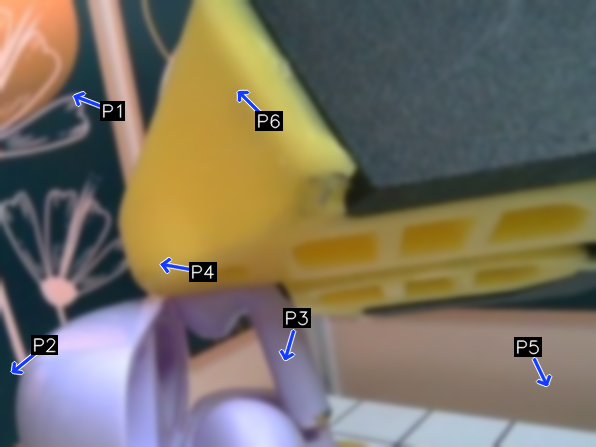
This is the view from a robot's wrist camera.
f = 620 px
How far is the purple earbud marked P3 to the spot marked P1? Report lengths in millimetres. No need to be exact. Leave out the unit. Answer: 651
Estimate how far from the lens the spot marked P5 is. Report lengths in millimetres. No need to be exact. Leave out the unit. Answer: 760
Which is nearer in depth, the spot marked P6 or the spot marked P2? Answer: spot marked P6
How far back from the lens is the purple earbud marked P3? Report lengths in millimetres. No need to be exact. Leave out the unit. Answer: 84
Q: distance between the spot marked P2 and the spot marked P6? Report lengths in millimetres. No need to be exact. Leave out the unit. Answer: 606
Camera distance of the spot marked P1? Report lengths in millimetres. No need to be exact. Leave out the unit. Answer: 668
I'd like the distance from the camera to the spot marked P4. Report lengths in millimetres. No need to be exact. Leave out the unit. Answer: 81
